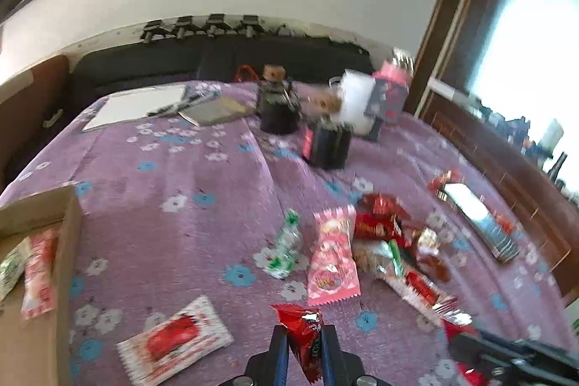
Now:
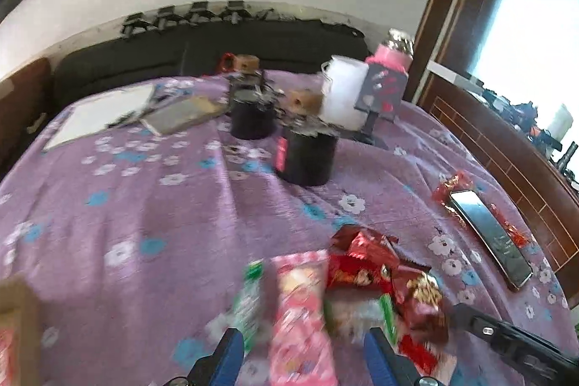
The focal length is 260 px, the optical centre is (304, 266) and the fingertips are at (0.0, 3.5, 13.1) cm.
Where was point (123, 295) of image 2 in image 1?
[178, 232]
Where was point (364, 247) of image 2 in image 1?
[384, 206]
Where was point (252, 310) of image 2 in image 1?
[293, 242]
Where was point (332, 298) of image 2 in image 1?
[354, 241]
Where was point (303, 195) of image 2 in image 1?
[325, 176]
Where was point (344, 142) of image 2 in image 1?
[355, 141]
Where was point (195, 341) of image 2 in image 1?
[242, 267]
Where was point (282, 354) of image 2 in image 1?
[318, 275]
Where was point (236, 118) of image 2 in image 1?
[268, 116]
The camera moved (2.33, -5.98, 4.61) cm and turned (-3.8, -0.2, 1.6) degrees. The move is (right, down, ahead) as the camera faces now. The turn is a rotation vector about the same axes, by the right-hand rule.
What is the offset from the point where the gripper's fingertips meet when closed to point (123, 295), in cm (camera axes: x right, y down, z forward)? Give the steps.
Same point in image 1: (178, 232)
Lens distortion: too large to triangulate
Depth by eye ≈ 15.4 cm
Right of the camera ≈ -13.1 cm
Down from the camera ≈ 2.1 cm
From the fingertips = (right, down, depth) - fingertips = (-13.1, 2.1, 15.4) - (0.0, 3.5, 13.1) = (-13.1, -1.4, 2.3) cm
Between the fingers? no
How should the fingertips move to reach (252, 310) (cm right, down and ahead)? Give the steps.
Same point in image 1: (293, 242)
Lens distortion: small
Without the rotation = (293, 242) rotated by (3.8, 0.2, -1.6) degrees = (293, 225)
Disparity in y = 225 - 310 = -85 px
Pixels from centre = 225 - 266 = -41 px
Depth = (focal length · move down - pixels from centre · move ahead) / disparity = (260 · (-5.98) - (-41) · 4.61) / (-85) = (-1554.8 - (-189.01)) / (-85) = -1365.79 / (-85) = 16.1 cm
Right of the camera = (x - centre x) · depth / focal length = (252 - 304) · 16.1 / 260 = -3.2 cm
Down from the camera = (y - centre y) · depth / focal length = (310 - 266) · 16.1 / 260 = 2.7 cm
From the fingertips = (right, down, depth) - fingertips = (-3.2, 2.7, 16.1) - (0.0, 3.5, 13.1) = (-3.2, -0.8, 3.0) cm
Between the fingers? no
